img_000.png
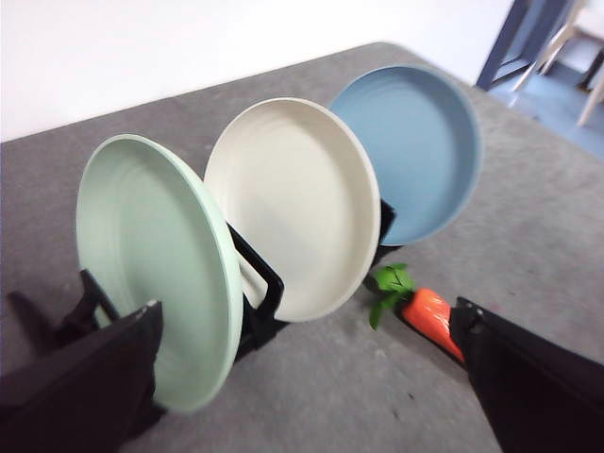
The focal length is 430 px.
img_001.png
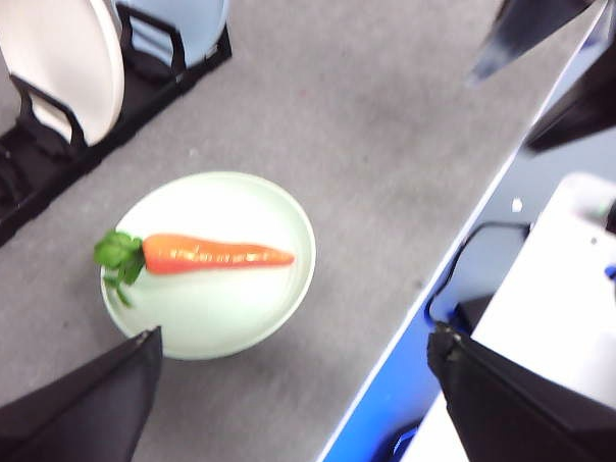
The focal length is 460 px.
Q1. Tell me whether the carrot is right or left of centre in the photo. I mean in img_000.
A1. Right

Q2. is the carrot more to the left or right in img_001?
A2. Left

